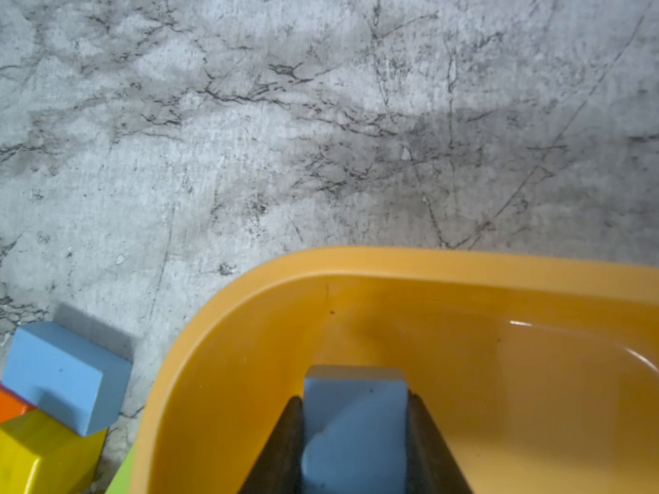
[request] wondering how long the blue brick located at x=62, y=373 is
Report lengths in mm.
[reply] 64 millimeters
